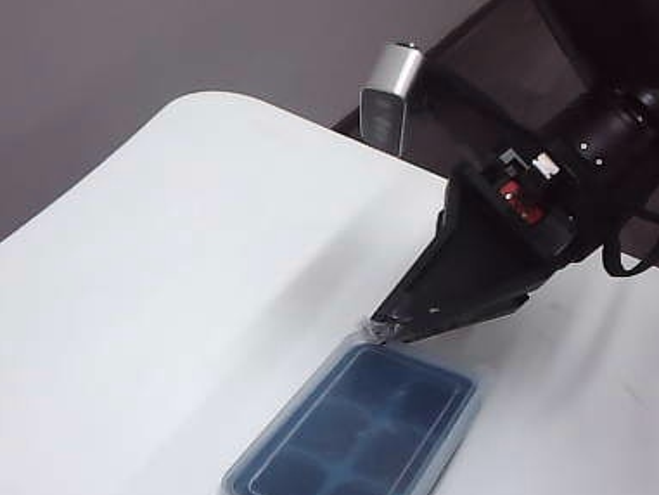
Between the surface at (x=229, y=431) and the surface at (x=360, y=172), the lens is nearest to the surface at (x=229, y=431).
The photo places the surface at (x=284, y=172) at a depth of 0.51 m.
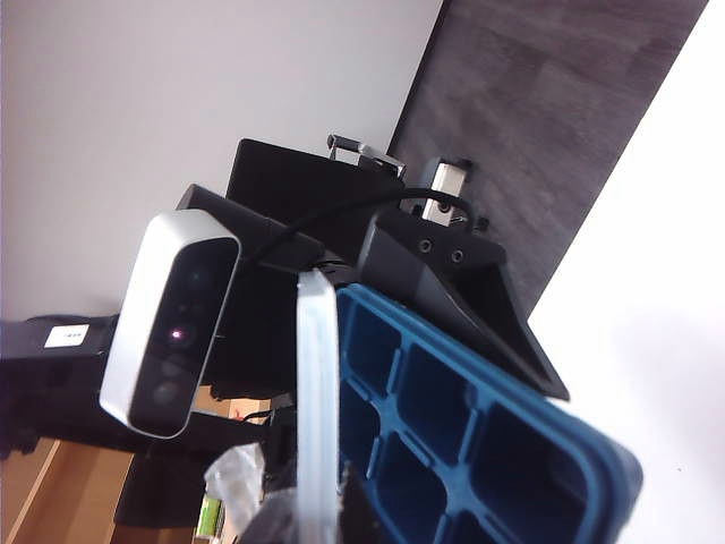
Between the surface at (x=119, y=19) and the surface at (x=628, y=54), the lens is nearest to the surface at (x=628, y=54).
The photo places the surface at (x=65, y=137) at a depth of 2.55 m.
